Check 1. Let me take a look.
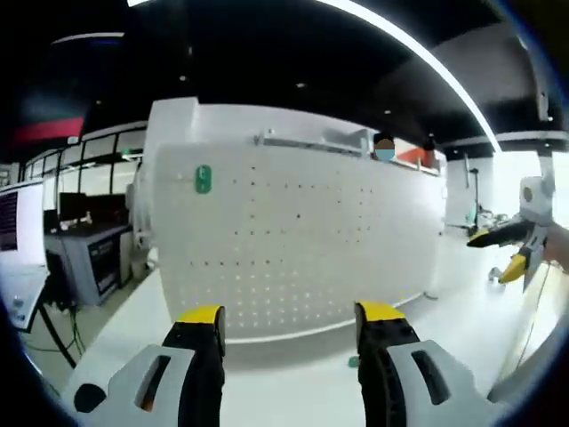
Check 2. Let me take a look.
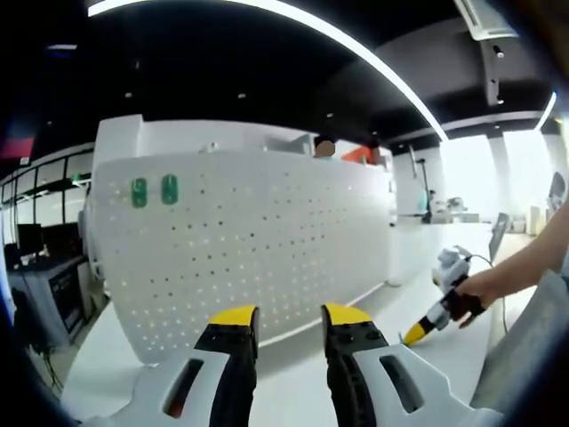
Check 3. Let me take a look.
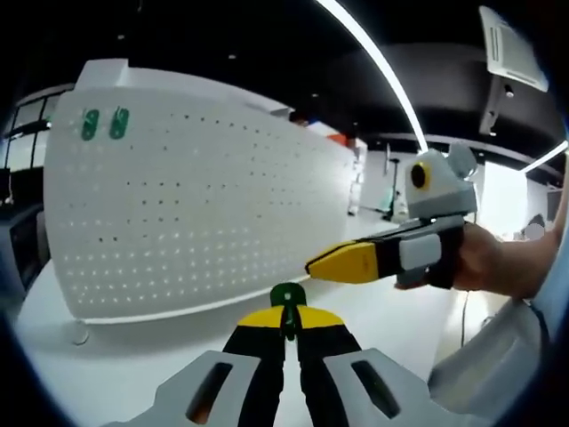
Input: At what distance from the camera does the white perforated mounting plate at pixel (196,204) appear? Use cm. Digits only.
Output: 26.6
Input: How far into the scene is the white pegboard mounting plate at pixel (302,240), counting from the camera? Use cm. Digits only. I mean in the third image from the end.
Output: 32.3
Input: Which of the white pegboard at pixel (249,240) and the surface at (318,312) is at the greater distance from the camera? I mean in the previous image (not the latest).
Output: surface at (318,312)
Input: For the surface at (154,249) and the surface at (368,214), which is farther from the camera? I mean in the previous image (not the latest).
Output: surface at (368,214)
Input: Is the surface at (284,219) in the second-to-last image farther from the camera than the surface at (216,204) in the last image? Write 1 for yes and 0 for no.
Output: 1
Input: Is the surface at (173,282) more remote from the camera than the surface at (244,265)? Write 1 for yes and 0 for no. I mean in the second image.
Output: 0
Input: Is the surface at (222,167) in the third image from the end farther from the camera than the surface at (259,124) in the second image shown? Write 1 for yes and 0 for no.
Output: 0
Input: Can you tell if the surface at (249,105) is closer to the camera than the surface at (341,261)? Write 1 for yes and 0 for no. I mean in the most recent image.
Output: 0
